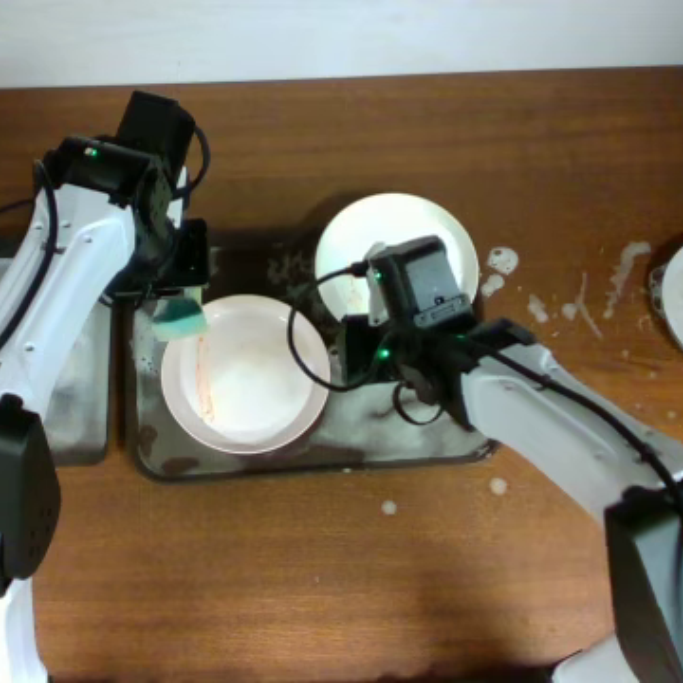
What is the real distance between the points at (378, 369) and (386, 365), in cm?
2.4
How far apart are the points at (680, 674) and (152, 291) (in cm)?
50.9
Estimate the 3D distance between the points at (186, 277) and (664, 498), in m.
0.441
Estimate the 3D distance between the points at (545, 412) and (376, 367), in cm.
26.7
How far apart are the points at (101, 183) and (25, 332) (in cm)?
13.3
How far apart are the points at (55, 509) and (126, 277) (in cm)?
28.3
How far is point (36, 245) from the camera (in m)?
0.563
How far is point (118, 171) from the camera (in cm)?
60.5
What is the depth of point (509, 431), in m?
0.600
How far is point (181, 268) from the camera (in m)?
0.780
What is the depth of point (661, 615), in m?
0.445
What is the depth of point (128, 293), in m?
0.787
